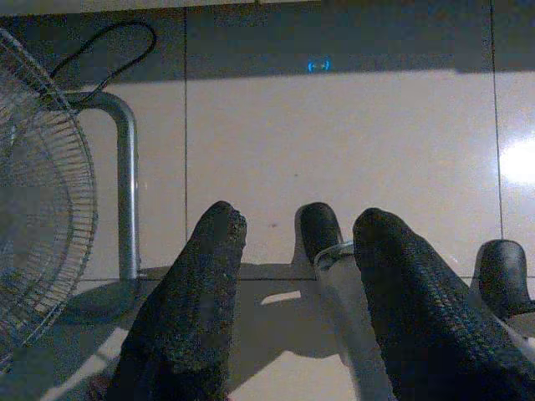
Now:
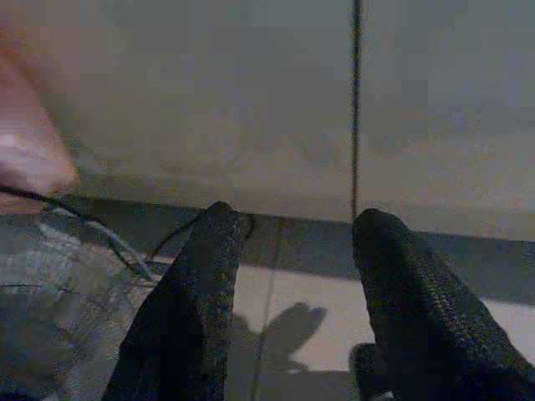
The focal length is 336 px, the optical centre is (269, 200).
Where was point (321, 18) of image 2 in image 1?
out of view
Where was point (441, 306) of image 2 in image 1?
on the gripper
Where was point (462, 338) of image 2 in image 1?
on the gripper
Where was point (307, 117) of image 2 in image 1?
out of view
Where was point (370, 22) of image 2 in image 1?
out of view
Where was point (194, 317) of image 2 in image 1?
on the gripper
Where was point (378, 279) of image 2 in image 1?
on the gripper
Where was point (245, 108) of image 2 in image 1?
out of view
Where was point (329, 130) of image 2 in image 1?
out of view
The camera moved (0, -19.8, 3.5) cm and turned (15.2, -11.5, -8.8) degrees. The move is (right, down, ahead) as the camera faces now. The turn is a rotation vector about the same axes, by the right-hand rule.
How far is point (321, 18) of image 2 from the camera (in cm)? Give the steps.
Same point in image 1: out of view, so can't triangulate
Depth ≈ 19.2 cm
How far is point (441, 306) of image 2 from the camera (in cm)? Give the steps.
Same point in image 1: it moves with the camera, so can't triangulate
Depth ≈ 6.1 cm
